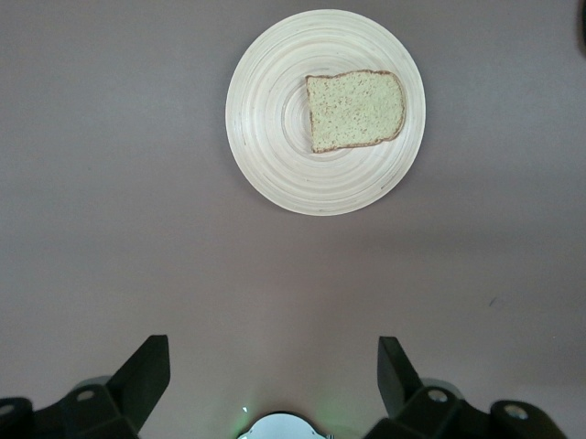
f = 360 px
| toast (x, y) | x=354, y=110 |
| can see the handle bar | 0. |
